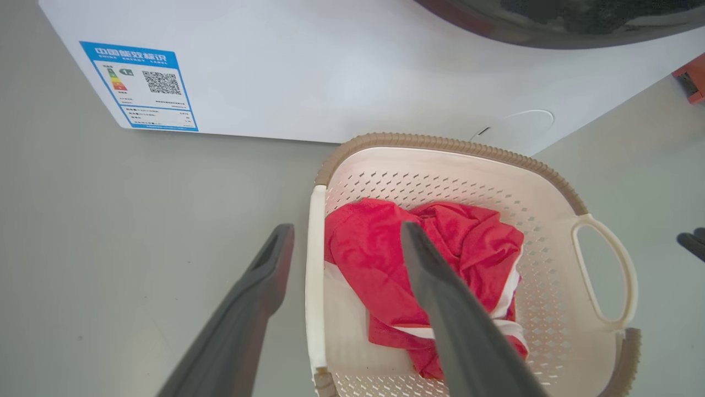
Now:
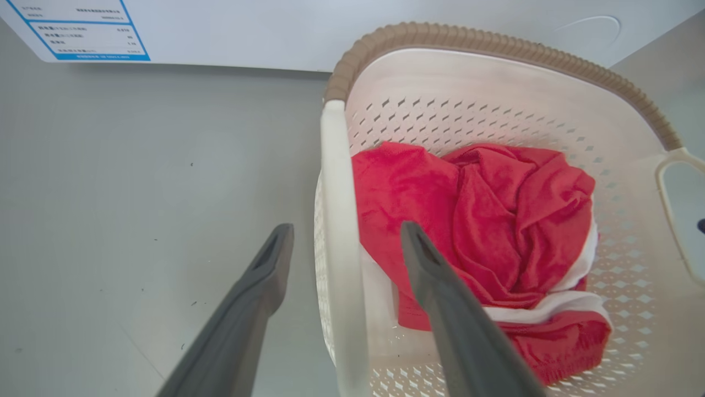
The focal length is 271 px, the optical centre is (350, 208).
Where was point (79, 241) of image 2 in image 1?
[132, 258]
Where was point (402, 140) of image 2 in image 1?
[378, 197]
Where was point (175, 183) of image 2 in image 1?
[206, 220]
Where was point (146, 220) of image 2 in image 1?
[183, 246]
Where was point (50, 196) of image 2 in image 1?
[115, 224]
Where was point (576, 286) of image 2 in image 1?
[505, 317]
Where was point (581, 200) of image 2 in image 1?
[509, 250]
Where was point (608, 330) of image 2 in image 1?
[525, 352]
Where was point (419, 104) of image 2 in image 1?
[387, 175]
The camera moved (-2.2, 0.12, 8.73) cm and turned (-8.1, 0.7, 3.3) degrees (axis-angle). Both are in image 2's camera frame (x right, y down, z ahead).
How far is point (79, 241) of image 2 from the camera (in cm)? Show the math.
Same point in image 1: (132, 258)
Lens distortion: too large to triangulate
Depth ~ 22.0 cm
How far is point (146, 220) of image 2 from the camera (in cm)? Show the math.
Same point in image 1: (183, 246)
Lens distortion: small
With the camera's turn undone = (183, 246) rotated by (8.1, -0.7, -3.3) degrees = (182, 217)
Disparity in x = 182 - 146 = 36 px
Pixels from centre = 182 - 350 = -168 px
Depth = (focal length * move right - pixels from centre * move ahead) / disparity = (271 * (-2.2) - (-168) * 8.73) / 36 = (-596.2 - (-1466.64)) / 36 = 870.44 / 36 = 24.2 cm
